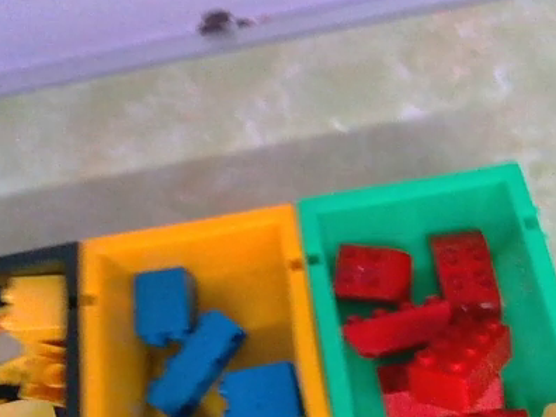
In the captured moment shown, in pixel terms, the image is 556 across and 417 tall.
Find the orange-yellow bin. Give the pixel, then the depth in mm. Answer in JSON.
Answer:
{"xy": [193, 230], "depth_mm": 302}

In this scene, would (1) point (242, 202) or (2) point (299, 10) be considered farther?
(2) point (299, 10)

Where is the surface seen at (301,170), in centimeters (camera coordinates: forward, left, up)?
(39.1, -1.7, 2.7)

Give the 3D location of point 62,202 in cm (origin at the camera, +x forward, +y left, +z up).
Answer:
(40.8, 15.8, 0.4)

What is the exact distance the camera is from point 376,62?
1.357ft

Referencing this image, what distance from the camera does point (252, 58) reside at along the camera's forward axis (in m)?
0.430

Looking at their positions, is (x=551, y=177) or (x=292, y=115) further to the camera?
(x=292, y=115)

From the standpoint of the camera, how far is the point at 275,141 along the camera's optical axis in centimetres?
40.2

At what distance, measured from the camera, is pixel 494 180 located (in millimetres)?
287

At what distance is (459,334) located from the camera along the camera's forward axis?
297 mm

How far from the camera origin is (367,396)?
32.6 cm

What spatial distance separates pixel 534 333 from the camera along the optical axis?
282 mm

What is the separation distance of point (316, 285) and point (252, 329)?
0.295 ft

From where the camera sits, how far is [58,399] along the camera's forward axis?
1.034ft

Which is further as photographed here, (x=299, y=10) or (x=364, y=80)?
(x=299, y=10)

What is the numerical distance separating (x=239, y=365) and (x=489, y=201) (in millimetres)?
180

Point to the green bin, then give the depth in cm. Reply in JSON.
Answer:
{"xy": [403, 187], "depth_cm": 29.2}

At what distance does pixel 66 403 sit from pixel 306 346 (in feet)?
0.408

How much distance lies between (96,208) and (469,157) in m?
0.267
